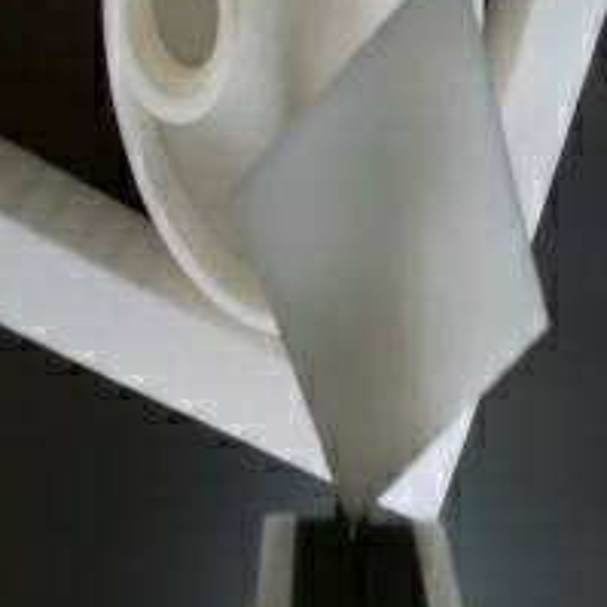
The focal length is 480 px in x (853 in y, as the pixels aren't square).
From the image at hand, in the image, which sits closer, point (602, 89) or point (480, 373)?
point (480, 373)

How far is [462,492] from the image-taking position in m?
0.205

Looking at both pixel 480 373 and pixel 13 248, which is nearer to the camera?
pixel 480 373

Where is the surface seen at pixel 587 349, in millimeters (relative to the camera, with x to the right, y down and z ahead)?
(113, 10, 190)

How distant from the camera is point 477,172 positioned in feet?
0.281

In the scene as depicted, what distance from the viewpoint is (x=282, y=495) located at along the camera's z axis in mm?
202

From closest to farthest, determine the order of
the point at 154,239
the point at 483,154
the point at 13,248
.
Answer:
the point at 483,154 < the point at 13,248 < the point at 154,239

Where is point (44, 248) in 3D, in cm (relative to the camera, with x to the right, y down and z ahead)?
(-7.5, -0.9, 14.3)

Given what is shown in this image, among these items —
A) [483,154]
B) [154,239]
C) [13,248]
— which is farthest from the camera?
[154,239]

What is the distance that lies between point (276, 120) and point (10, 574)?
0.159 metres

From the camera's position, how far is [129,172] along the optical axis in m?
0.168

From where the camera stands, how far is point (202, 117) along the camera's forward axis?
0.509ft

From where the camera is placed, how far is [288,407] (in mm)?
159

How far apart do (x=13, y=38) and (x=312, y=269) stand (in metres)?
0.124

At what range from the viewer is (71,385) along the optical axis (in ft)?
0.614

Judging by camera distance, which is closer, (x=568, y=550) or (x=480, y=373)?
(x=480, y=373)

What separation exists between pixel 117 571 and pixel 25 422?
5.1 cm

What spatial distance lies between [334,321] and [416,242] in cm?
1.8

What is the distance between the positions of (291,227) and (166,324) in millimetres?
75

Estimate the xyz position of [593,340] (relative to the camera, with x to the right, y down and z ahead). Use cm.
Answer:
(11.5, 0.8, 18.9)

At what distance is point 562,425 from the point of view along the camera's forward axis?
198mm

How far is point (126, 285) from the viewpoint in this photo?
14.6 cm
